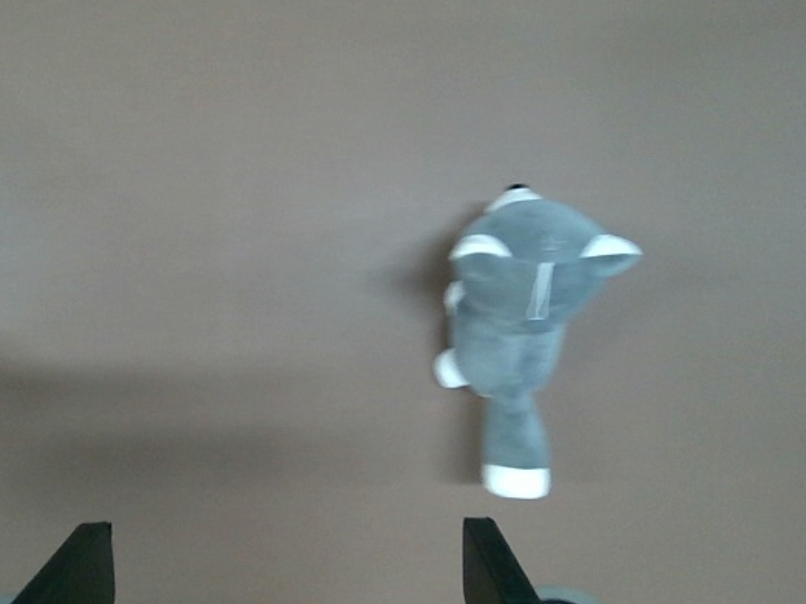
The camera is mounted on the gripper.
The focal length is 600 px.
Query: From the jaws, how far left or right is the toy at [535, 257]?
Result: 6.8 in to the right
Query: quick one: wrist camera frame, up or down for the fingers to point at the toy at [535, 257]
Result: up
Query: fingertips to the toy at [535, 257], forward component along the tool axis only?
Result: 11.9 in
